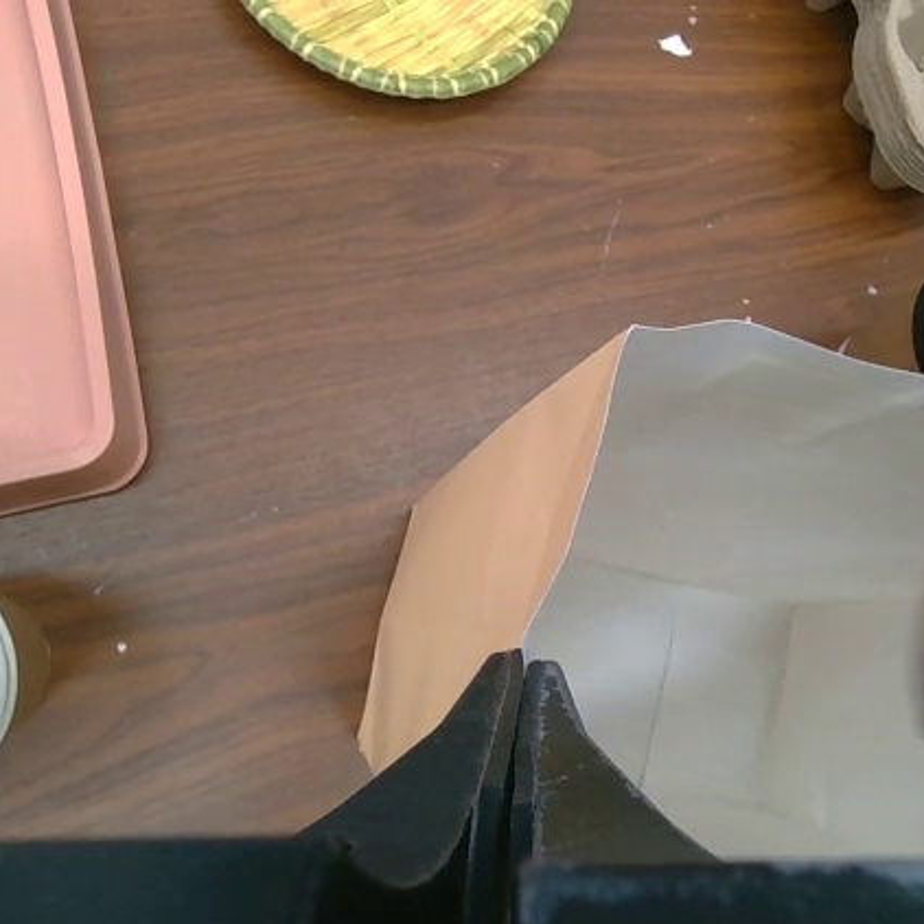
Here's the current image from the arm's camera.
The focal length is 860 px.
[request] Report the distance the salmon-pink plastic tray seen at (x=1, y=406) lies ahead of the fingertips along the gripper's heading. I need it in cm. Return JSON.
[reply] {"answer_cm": 18.2}
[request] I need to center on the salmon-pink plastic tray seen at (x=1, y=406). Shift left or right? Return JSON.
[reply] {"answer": "left"}
